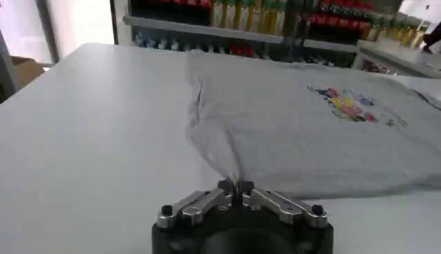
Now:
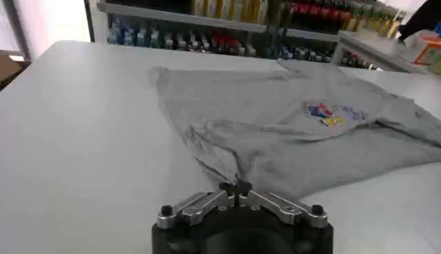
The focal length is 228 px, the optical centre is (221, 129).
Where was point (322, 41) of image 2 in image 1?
[340, 52]
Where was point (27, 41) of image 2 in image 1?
[58, 53]
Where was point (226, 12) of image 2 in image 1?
[244, 24]
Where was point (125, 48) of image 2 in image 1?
[146, 50]
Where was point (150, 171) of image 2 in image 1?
[165, 154]
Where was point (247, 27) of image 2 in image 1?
[264, 38]
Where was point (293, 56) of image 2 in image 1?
hidden
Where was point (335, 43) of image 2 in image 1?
[355, 54]
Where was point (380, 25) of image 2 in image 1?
[402, 36]
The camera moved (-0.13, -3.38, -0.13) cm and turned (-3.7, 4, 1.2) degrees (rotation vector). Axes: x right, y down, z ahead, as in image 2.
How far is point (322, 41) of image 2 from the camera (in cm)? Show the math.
Same point in image 1: (340, 52)
Lens distortion: small
Corrected for the turn = (340, 52) rotated by (3.7, -4, -1.2) degrees = (321, 36)
Shift in y = 36 - 41 = -5 px, too small to triangulate
Estimated depth ≈ 161.8 cm
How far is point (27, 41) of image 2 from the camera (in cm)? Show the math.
Same point in image 1: (58, 53)
Lens distortion: small
Corrected for the turn = (58, 53) rotated by (3.7, -4, -1.2) degrees = (26, 35)
Shift in y = 35 - 41 = -6 px, too small to triangulate
Estimated depth ≈ 161.8 cm
